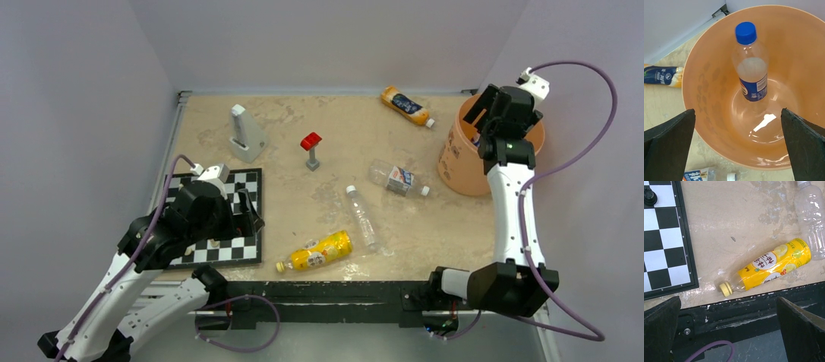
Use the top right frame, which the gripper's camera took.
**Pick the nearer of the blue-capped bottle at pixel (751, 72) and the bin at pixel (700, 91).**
Closer: the blue-capped bottle

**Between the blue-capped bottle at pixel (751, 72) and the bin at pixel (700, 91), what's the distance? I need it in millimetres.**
The distance is about 96 mm.

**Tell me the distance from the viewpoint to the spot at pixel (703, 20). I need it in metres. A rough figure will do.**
About 0.58 m from the camera.

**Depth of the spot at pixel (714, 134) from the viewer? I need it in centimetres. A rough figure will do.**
Looks like 26 cm.

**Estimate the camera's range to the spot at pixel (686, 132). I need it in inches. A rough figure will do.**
Roughly 5 in.

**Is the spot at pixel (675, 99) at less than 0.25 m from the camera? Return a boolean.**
false

